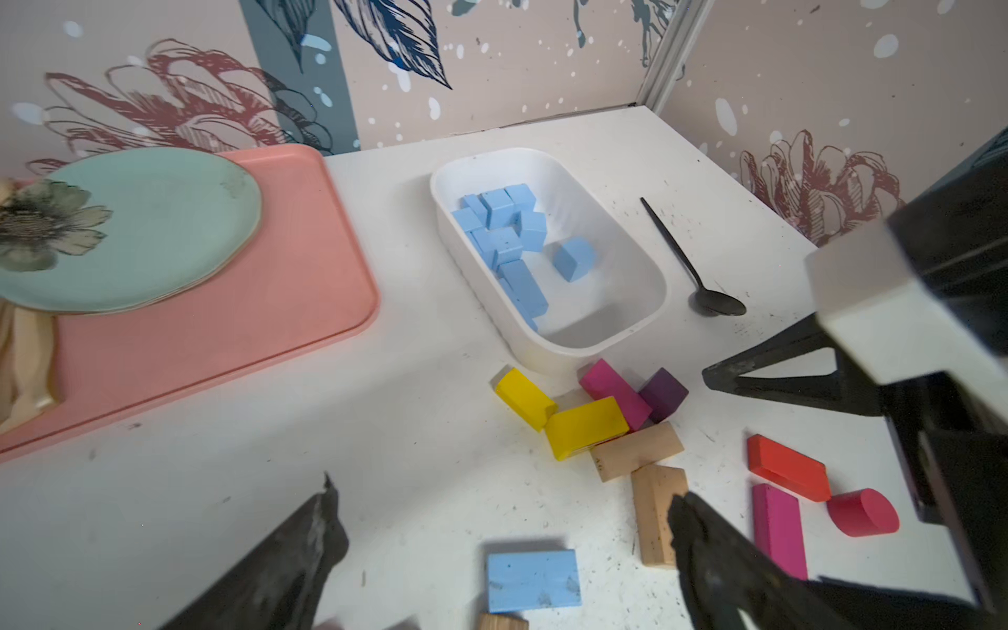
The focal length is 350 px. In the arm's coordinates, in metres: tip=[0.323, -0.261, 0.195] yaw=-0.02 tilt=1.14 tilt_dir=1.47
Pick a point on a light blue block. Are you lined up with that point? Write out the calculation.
Light blue block: pixel (529, 580)
Spot straight below the gripper: (453, 564)
Gap right in the image ~ 0.048 m
Gap up in the image ~ -0.009 m
Image right, in the arm's axes = (cos(yaw), sin(yaw)) = (cos(-0.02), sin(-0.02)) = (1.000, -0.020)
Image up, in the arm's axes = (-sin(yaw), cos(yaw)) = (0.020, 1.000)
Move = gap right * image right + gap up * image up = 0.048 * (1.000, -0.020) + (-0.009) * (0.020, 1.000) = (0.048, -0.010) m
New position = tip + move = (0.323, -0.261) + (0.048, -0.010) = (0.371, -0.271) m
Length of the move = sqrt(0.048**2 + (-0.010)**2) = 0.049 m
Lined up (within 0.02 m)? 0.049 >= 0.02, so no
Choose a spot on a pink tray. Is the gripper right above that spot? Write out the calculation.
Pink tray: pixel (292, 298)
Spot straight below the gripper: (453, 564)
Gap right in the image ~ -0.163 m
Gap up in the image ~ 0.186 m
Image right, in the arm's axes = (cos(yaw), sin(yaw)) = (cos(-0.02), sin(-0.02)) = (1.000, -0.020)
Image up, in the arm's axes = (-sin(yaw), cos(yaw)) = (0.020, 1.000)
Move = gap right * image right + gap up * image up = -0.163 * (1.000, -0.020) + 0.186 * (0.020, 1.000) = (-0.159, 0.189) m
New position = tip + move = (0.323, -0.261) + (-0.159, 0.189) = (0.164, -0.072) m
Length of the move = sqrt((-0.159)**2 + 0.189**2) = 0.247 m
Lined up (within 0.02 m)? 0.247 >= 0.02, so no
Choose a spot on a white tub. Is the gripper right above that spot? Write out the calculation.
White tub: pixel (607, 305)
Spot straight below the gripper: (453, 564)
Gap right in the image ~ 0.148 m
Gap up in the image ~ 0.221 m
Image right, in the arm's axes = (cos(yaw), sin(yaw)) = (cos(-0.02), sin(-0.02)) = (1.000, -0.020)
Image up, in the arm's axes = (-sin(yaw), cos(yaw)) = (0.020, 1.000)
Move = gap right * image right + gap up * image up = 0.148 * (1.000, -0.020) + 0.221 * (0.020, 1.000) = (0.152, 0.218) m
New position = tip + move = (0.323, -0.261) + (0.152, 0.218) = (0.475, -0.043) m
Length of the move = sqrt(0.152**2 + 0.218**2) = 0.266 m
Lined up (within 0.02 m)? 0.266 >= 0.02, so no
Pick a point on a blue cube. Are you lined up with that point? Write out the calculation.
Blue cube: pixel (516, 272)
Spot straight below the gripper: (453, 564)
Gap right in the image ~ 0.044 m
Gap up in the image ~ 0.236 m
Image right, in the arm's axes = (cos(yaw), sin(yaw)) = (cos(-0.02), sin(-0.02)) = (1.000, -0.020)
Image up, in the arm's axes = (-sin(yaw), cos(yaw)) = (0.020, 1.000)
Move = gap right * image right + gap up * image up = 0.044 * (1.000, -0.020) + 0.236 * (0.020, 1.000) = (0.049, 0.235) m
New position = tip + move = (0.323, -0.261) + (0.049, 0.235) = (0.372, -0.026) m
Length of the move = sqrt(0.049**2 + 0.235**2) = 0.240 m
Lined up (within 0.02 m)? 0.240 >= 0.02, so no
